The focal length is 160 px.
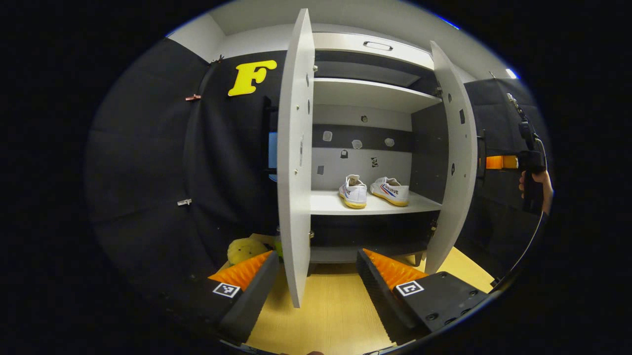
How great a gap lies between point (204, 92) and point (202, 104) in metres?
0.11

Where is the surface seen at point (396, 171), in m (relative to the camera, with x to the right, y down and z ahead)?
(0.387, -0.042, 0.691)

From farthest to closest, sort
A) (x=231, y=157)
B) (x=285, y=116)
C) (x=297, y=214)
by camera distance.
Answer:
(x=231, y=157), (x=297, y=214), (x=285, y=116)

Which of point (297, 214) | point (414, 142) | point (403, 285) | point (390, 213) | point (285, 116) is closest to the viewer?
point (403, 285)

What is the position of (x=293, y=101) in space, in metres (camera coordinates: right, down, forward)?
(-0.029, -0.112, 0.178)

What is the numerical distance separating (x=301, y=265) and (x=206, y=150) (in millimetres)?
903

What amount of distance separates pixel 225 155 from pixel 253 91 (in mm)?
458

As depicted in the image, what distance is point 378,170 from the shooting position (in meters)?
0.70

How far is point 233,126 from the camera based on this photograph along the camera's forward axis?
77.0cm

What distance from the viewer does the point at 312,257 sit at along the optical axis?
455 mm

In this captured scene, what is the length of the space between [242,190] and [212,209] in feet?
0.86

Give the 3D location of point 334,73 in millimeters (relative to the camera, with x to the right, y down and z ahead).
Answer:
(86, -581, 595)

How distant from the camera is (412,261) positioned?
19.89 inches

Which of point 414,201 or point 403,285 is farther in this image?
point 414,201

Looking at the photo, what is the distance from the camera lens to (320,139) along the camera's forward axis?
2.232 ft

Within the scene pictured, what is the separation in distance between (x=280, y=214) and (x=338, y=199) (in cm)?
37.4

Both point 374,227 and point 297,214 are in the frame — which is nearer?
point 297,214

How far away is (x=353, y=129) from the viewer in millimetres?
670

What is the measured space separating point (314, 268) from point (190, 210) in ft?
2.70

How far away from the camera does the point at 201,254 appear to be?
71.6 cm

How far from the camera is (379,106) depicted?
0.61 metres

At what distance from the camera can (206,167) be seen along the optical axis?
0.78 m

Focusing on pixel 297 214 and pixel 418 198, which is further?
pixel 418 198
